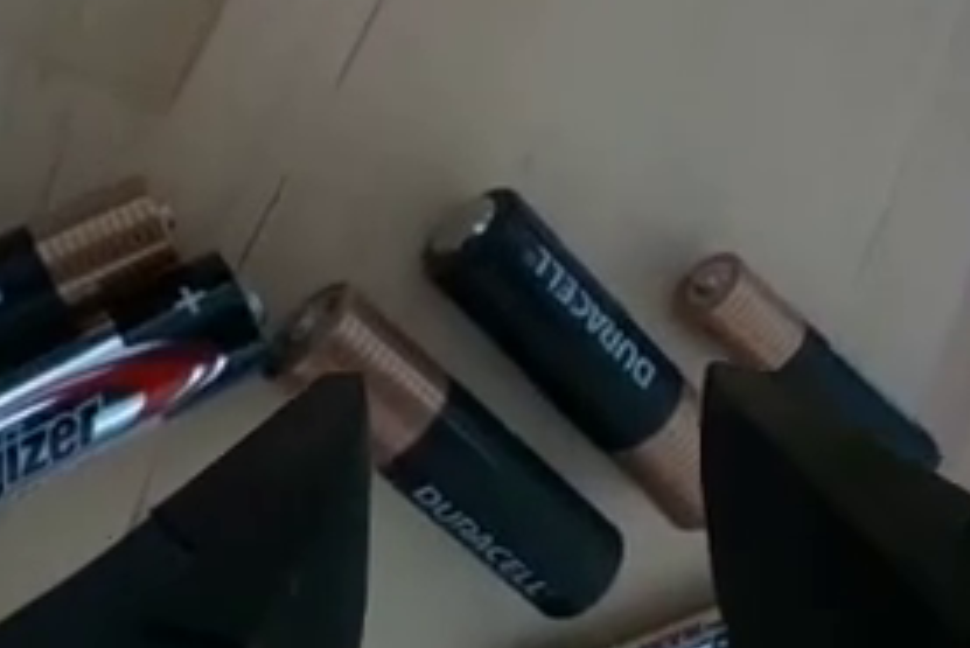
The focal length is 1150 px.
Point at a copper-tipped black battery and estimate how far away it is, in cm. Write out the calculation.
Position in the image: (506, 267)
Endpoints: (548, 397), (628, 319)
Size in pixels = sqrt((628 - 548)**2 + (397 - 319)**2) = 112 px
Physical size ~ 1.3 cm
Distance from the camera = focal length * physical size / size in pixels = 1150 * 1.3 / 112 = 13.3 cm
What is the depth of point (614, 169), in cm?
14.2
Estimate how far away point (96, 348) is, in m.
0.117
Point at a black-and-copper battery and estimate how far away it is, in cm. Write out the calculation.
Position in the image: (456, 464)
Endpoints: (410, 496), (488, 411)
Size in pixels = sqrt((488 - 410)**2 + (496 - 411)**2) = 115 px
Physical size ~ 1.3 cm
Distance from the camera = focal length * physical size / size in pixels = 1150 * 1.3 / 115 = 13.0 cm
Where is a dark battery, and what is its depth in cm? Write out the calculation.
Position in the image: (169, 341)
Endpoints: (3, 378), (53, 471)
Size in pixels = sqrt((53 - 3)**2 + (471 - 378)**2) = 106 px
Physical size ~ 1.1 cm
Distance from the camera = focal length * physical size / size in pixels = 1150 * 1.1 / 106 = 11.9 cm
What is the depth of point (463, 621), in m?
0.145
